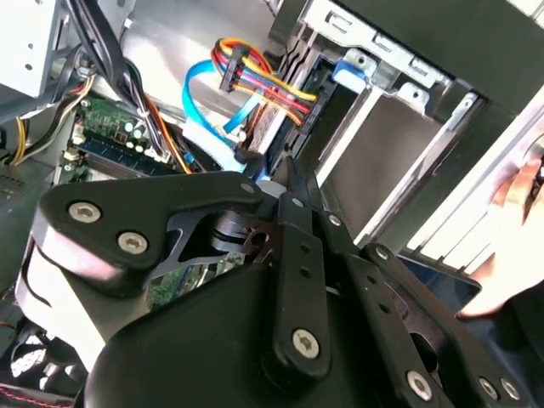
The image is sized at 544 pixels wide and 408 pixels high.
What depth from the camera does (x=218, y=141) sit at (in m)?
0.145

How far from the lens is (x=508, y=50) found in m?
0.154

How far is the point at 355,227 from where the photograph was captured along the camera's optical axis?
0.263 m

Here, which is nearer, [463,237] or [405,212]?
[405,212]

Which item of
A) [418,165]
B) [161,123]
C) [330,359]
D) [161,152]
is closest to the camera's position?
[330,359]

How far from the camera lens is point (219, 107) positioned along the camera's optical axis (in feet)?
1.088

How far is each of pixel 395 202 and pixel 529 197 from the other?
10.19 inches

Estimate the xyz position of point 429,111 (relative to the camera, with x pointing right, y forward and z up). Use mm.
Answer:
(83, 176, 47)

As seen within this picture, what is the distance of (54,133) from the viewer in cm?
31.8

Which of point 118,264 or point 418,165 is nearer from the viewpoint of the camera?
point 118,264

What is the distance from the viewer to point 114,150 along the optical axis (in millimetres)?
320

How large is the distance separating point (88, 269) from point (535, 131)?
44.5 cm

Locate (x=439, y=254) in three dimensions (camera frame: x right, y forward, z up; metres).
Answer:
(0.221, 0.439, -0.069)

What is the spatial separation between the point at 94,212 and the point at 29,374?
342 millimetres

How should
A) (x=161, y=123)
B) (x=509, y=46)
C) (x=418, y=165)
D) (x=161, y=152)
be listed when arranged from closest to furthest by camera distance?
(x=509, y=46), (x=418, y=165), (x=161, y=123), (x=161, y=152)

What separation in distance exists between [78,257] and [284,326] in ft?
0.140

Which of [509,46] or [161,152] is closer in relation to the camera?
[509,46]

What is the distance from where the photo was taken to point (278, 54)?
1.009 feet

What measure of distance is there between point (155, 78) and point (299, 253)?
0.285 meters

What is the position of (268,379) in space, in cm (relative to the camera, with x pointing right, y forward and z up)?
(-0.1, 6.2, -3.3)

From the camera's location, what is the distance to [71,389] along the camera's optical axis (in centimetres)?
31.9

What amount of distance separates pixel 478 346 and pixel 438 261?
0.391 metres

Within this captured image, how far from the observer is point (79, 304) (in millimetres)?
65
